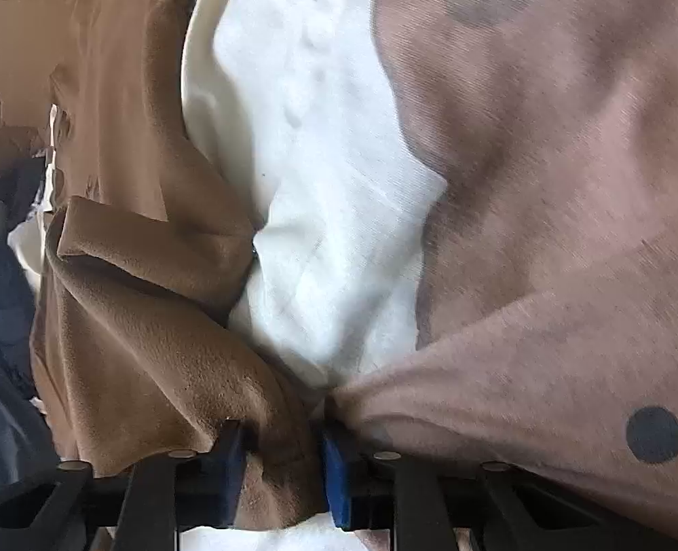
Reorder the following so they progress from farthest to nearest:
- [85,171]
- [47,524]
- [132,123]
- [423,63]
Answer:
[85,171]
[132,123]
[423,63]
[47,524]

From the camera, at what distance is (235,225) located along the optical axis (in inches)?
6.48

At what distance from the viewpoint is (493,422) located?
9.7cm

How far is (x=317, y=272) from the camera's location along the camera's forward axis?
131mm

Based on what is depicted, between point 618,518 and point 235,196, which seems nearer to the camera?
point 618,518

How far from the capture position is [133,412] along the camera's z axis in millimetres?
169

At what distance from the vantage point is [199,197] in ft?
0.571

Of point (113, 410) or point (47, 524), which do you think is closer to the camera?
point (47, 524)

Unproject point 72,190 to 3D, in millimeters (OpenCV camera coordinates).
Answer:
(-241, -82, 413)

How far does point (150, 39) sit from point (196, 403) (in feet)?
0.577

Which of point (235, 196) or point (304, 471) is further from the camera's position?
point (235, 196)

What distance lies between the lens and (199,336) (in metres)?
0.141

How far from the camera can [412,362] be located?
11.3cm

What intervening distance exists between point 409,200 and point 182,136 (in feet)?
0.394

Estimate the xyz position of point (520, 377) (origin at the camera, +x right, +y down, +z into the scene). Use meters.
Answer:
(0.035, 0.019, 0.092)

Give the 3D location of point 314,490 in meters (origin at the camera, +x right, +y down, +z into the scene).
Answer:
(-0.006, 0.059, 0.131)

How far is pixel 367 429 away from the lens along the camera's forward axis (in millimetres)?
126

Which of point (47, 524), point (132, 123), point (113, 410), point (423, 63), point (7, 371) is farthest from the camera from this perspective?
point (7, 371)

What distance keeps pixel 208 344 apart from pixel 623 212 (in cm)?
11.1

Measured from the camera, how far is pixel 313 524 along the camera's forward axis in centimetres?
14.9

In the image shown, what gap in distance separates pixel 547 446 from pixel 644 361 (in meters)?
0.026

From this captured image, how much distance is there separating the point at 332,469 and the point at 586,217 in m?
0.076

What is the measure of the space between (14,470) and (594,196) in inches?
37.79
